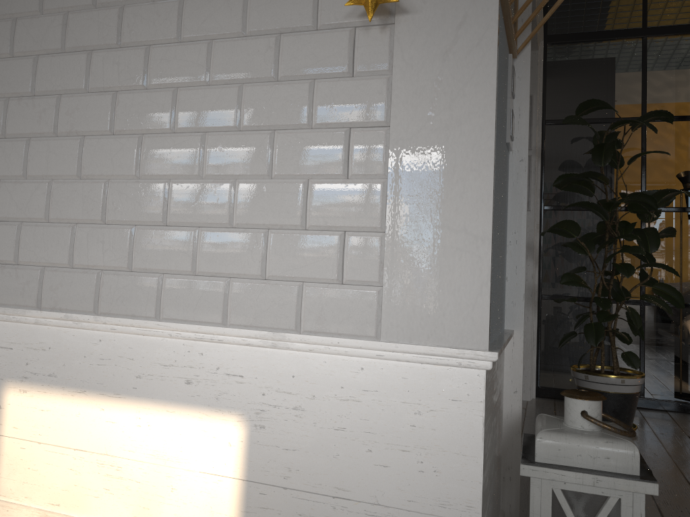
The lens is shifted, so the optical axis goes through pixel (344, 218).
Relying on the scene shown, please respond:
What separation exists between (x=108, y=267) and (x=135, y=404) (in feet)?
1.17

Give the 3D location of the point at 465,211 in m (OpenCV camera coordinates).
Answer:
(0.26, -0.01, 1.27)

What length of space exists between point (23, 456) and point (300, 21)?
136cm

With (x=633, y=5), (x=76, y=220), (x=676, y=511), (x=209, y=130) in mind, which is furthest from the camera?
(x=633, y=5)

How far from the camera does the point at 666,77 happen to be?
12.3ft

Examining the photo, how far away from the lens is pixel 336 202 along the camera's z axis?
53.6 inches

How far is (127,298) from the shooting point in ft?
4.98

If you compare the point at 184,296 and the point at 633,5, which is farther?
the point at 633,5

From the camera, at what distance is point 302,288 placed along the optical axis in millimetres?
1375

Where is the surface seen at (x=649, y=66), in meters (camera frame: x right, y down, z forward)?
(1.93, -0.96, 3.78)

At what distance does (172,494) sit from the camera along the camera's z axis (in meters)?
1.45

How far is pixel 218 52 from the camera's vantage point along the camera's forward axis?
1.50 meters

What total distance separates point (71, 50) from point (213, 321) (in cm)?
88

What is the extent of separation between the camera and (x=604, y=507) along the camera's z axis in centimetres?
133

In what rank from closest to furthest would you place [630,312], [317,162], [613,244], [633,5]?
1. [317,162]
2. [630,312]
3. [613,244]
4. [633,5]

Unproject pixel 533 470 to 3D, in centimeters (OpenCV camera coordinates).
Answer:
(43, 58, 136)

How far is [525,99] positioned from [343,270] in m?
0.87

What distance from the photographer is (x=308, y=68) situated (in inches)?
55.9

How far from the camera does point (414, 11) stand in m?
1.35

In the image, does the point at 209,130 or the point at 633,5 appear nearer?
the point at 209,130

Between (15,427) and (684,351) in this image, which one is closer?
(15,427)

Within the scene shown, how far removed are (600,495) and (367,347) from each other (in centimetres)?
62

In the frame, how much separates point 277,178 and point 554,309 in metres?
2.91
